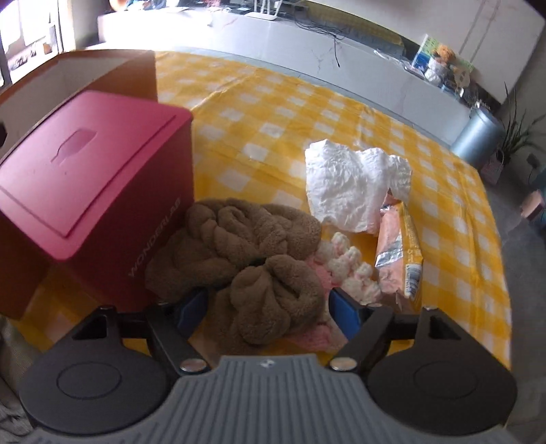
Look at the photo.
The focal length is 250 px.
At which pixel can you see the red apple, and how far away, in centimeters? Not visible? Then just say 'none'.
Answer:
none
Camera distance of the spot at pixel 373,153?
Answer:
27.5 cm
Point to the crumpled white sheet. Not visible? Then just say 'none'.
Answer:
351,184
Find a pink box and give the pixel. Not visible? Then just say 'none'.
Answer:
85,178
